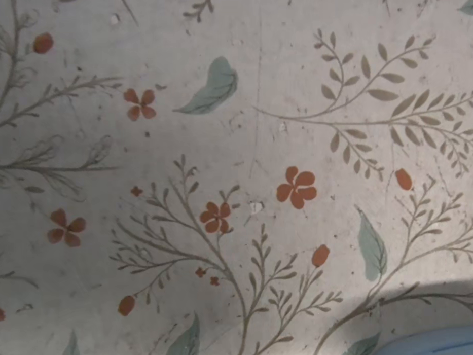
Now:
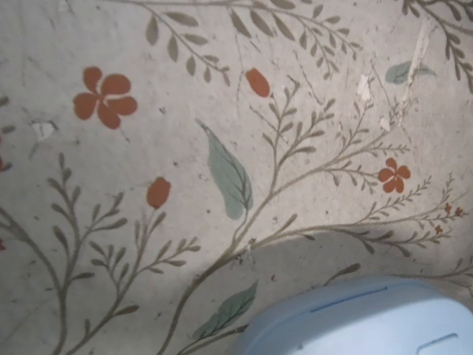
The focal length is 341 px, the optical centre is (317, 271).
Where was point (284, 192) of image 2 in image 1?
[411, 264]
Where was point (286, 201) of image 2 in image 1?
[412, 270]
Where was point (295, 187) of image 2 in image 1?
[421, 260]
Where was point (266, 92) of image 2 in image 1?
[408, 186]
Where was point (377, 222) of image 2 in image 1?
out of view
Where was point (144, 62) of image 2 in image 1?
[326, 163]
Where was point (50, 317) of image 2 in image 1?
[236, 336]
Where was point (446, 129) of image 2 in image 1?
out of view
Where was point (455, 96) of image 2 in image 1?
out of view
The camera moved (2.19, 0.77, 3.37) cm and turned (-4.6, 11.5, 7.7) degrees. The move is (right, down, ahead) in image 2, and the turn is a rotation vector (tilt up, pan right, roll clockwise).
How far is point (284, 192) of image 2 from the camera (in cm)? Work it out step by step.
Match in image 1: (411, 264)
Lens distortion: small, but non-square pixels can throw off triangulation
Estimated depth ≈ 12.5 cm
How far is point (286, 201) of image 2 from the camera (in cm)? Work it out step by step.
Match in image 1: (412, 270)
Lens distortion: small
With the camera's turn undone = (412, 270) rotated by (4.6, -11.5, -7.7) degrees = (339, 235)
Parallax in x = 339 - 286 = 53 px
Pixels from centre = 339 - 317 = 22 px
Depth = (focal length × move right - pixels from centre × move ahead) / parallax = (341 × 2.19 - 22 × 3.37) / 53 = (746.79 - 74.14) / 53 = 672.65 / 53 = 12.7 cm
